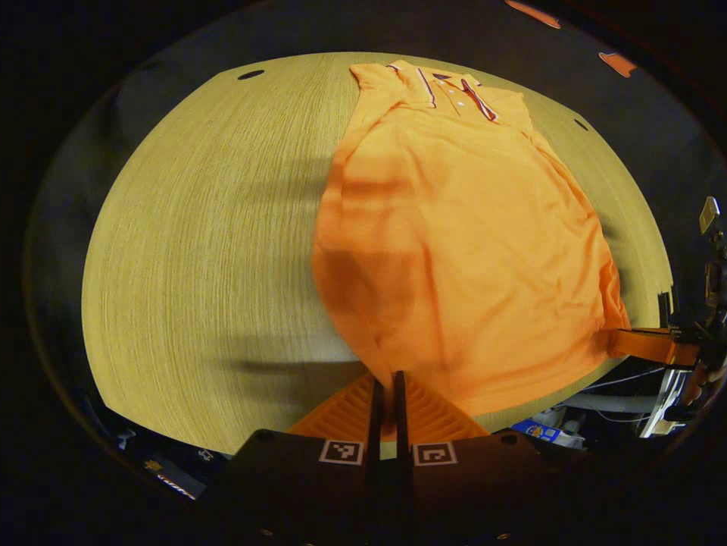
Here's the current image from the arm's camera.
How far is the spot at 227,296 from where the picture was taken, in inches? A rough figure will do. 7 in
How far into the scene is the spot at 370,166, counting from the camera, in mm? 195 mm
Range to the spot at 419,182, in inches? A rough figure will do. 8 in
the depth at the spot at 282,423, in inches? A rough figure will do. 6 in
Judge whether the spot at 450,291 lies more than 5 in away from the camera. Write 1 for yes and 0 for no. 1
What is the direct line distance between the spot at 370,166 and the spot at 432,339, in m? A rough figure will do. 0.17 m
